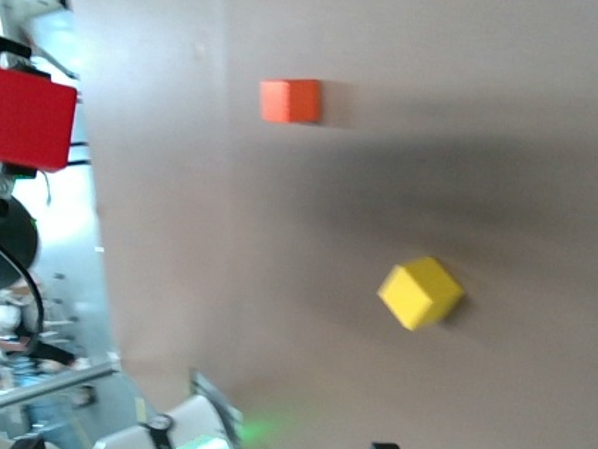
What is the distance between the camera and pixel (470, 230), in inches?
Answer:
21.6
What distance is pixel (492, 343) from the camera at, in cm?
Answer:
55.0
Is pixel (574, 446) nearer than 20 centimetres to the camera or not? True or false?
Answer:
False.
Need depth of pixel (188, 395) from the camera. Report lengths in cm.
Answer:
122.7
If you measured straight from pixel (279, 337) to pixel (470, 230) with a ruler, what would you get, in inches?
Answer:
16.2
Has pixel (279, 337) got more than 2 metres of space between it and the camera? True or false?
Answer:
False.
